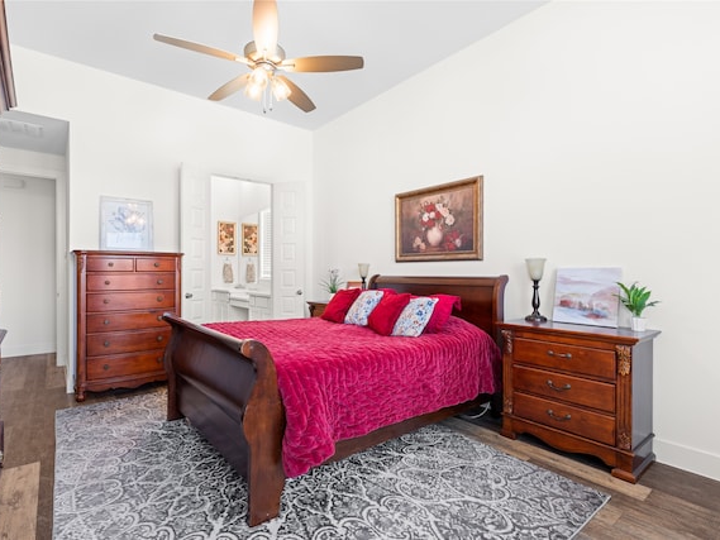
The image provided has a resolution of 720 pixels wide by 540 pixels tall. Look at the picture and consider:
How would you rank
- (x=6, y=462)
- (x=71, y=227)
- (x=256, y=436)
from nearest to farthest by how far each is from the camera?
(x=256, y=436), (x=6, y=462), (x=71, y=227)

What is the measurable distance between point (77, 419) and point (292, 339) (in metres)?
1.99

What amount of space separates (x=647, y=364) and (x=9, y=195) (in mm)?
7307

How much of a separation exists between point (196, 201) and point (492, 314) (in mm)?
3466

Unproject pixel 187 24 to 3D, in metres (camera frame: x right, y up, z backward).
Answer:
(-1.46, 2.08, -3.33)

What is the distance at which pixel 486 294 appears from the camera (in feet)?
11.1

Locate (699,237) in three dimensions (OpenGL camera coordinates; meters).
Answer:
(2.03, 0.20, -2.46)

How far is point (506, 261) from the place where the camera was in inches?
135

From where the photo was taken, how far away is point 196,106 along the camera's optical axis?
4.77 m

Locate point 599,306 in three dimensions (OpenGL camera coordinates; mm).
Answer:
(1646, -254, -2799)

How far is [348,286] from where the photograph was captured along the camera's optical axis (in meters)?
4.84

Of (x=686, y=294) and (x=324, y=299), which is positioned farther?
(x=324, y=299)

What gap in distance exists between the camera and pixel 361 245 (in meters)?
4.95

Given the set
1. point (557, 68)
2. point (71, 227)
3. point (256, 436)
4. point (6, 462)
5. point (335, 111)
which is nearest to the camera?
point (256, 436)

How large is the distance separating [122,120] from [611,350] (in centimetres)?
495

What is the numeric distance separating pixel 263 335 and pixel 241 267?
14.2 ft

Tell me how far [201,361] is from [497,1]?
11.3 ft

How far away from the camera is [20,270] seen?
5398 millimetres

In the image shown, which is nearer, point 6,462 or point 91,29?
point 6,462

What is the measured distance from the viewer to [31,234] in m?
5.46

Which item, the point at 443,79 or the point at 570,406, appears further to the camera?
the point at 443,79

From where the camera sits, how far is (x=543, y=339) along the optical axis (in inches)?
106

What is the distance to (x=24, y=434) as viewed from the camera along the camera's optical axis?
284 centimetres
